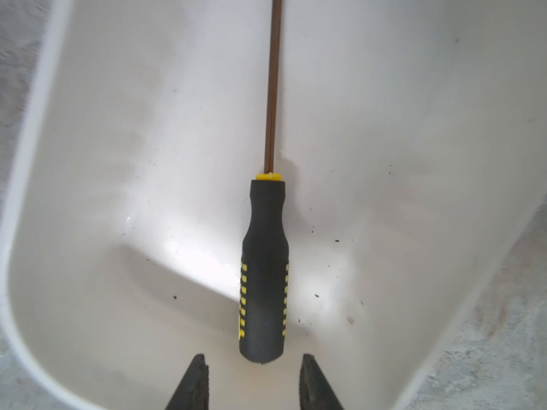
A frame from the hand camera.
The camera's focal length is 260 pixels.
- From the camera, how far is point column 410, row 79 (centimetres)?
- 14.0 cm
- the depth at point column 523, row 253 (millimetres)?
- 165 mm
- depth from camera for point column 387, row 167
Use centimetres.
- 14.8 cm
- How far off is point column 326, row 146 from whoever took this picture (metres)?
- 0.148 m
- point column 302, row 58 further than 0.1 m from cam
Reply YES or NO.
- YES
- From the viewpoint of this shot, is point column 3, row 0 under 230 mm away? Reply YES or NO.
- YES
